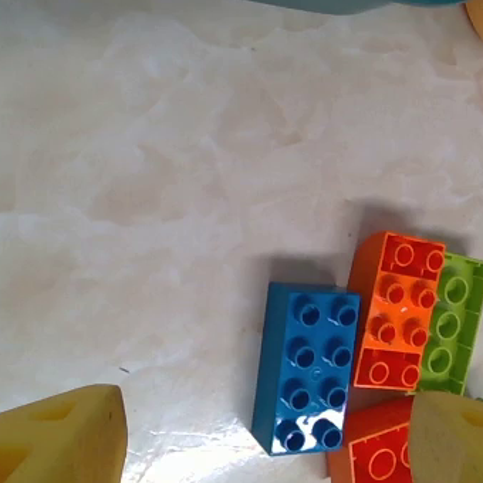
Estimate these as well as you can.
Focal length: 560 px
- To make the green brick at pixel (455, 324)'s bounding box enclose the blue brick at pixel (306, 367) as well, do you extend it on the right or left side?
= left
- If the orange brick at pixel (398, 310) were pushed directly away from the blue brick at pixel (306, 367), would it move to the left or right in the image?
= right
